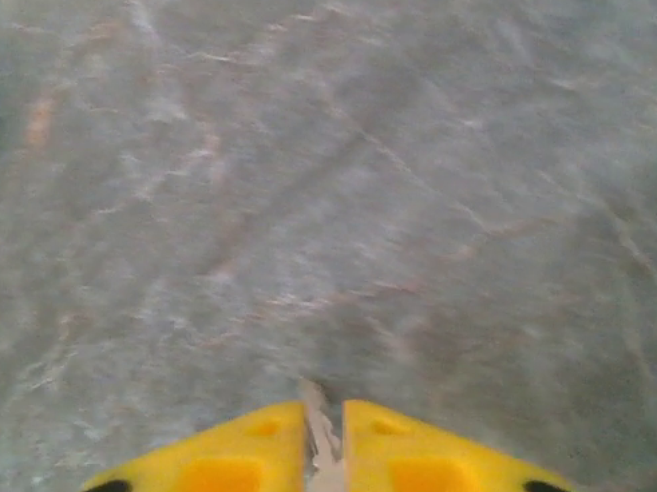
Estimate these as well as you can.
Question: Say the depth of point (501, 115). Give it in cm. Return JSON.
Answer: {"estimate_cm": 10.6}

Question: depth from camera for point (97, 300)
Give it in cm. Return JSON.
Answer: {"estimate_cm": 17.2}

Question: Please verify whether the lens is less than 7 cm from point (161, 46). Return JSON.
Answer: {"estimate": false}

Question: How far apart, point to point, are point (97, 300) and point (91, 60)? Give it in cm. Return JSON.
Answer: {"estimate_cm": 7.9}

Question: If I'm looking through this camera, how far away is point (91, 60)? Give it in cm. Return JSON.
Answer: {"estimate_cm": 17.1}

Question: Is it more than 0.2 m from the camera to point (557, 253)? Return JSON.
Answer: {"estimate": false}

